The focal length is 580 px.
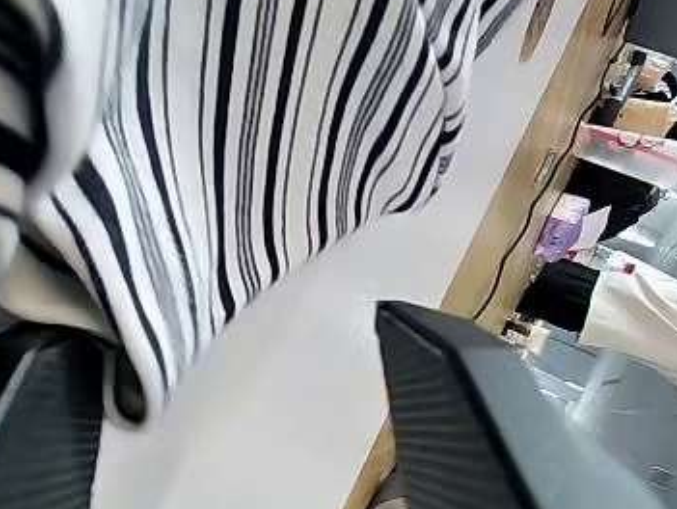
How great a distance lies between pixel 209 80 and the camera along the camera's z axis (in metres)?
0.09

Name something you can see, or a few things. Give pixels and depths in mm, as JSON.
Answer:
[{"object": "hem", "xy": [149, 311], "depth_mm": 86}]

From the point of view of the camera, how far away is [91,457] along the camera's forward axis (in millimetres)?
82

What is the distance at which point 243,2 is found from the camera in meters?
0.09

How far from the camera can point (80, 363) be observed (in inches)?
3.04

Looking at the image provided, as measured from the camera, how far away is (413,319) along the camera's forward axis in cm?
8.9

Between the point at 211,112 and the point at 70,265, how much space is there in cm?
3.4

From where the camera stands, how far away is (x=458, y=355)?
0.07 m

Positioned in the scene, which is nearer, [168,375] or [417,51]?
[168,375]

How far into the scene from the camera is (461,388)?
2.80 inches

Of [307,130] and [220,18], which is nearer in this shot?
[220,18]

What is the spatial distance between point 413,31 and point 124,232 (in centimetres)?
8.2

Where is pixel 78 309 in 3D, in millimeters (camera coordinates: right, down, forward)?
(-36, 8, 76)

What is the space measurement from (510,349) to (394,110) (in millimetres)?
78

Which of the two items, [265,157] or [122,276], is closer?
[122,276]

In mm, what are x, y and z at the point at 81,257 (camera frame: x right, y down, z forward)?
(-33, 0, 72)

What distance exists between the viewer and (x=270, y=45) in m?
0.10

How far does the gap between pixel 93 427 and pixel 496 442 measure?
0.186 ft
